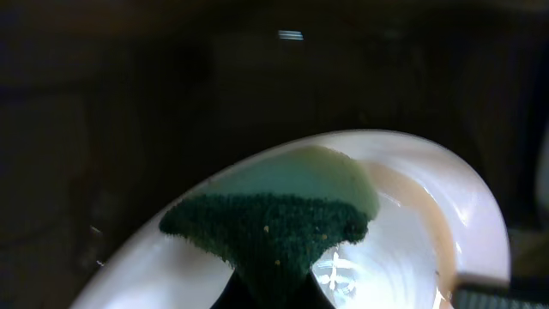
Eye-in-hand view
Relative to the camera, the surface at [57, 103] sits at a depth of 7.4 centimetres.
From where the picture was taken, the surface at [33, 253] is about 8.0 centimetres away.
Looking through the camera, the surface at [111, 155] is about 8.1 centimetres away.
Measured from the camera, the closer of the surface at [271, 111] and the surface at [44, 25] is the surface at [44, 25].
